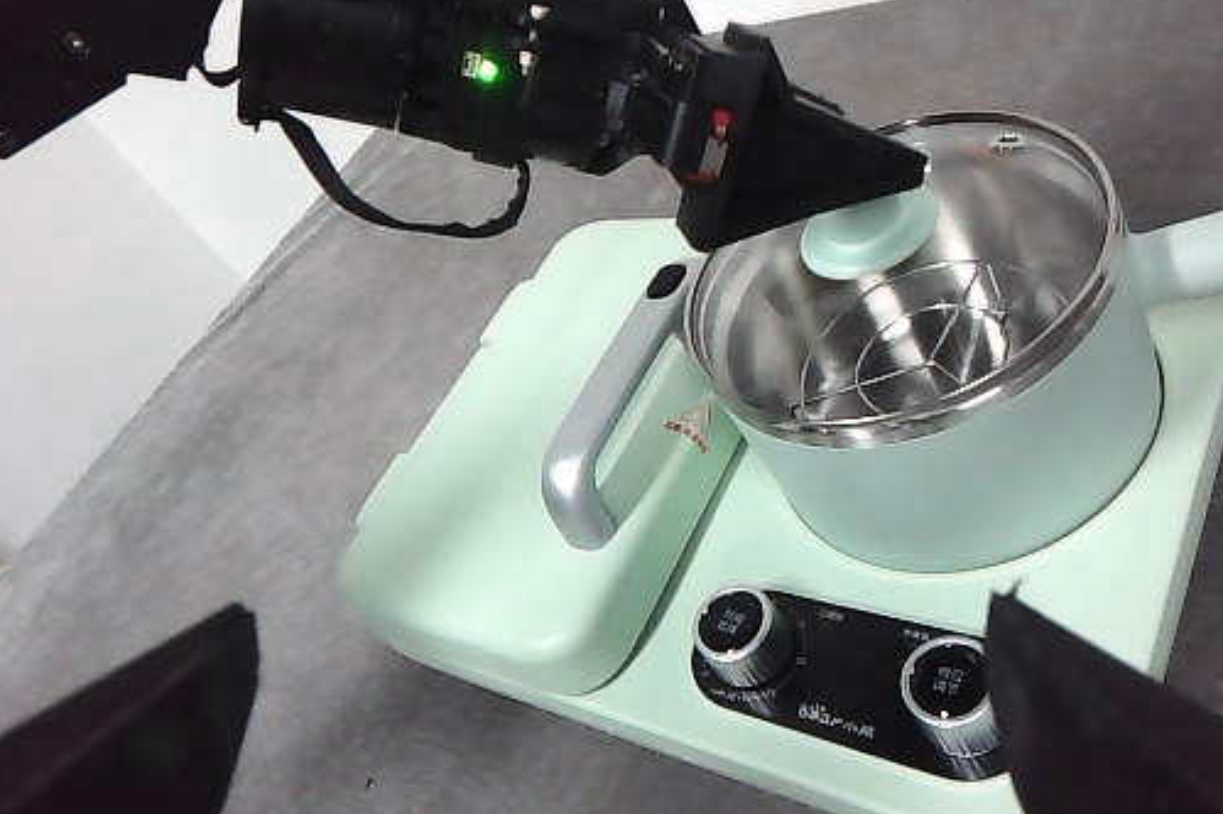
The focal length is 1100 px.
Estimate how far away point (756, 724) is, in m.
0.402
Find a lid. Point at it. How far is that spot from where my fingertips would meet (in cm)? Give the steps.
Where the fingertips would meet: pixel (628, 637), depth ≈ 12.3 cm
Lid: pixel (881, 356), depth ≈ 39.1 cm
Forward = object depth - fingertip depth = 39.1 - 12.3 = 26.8 cm
Right of the fingertips ≈ 9.1 cm
Down from the fingertips ≈ -3.5 cm
Total distance = sqrt(forward^2 + right^2 + down^2) = sqrt(26.8^2 + 9.1^2 + (-3.5)^2) = 28.5 cm
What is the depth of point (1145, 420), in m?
0.392
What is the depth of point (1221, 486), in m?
0.436
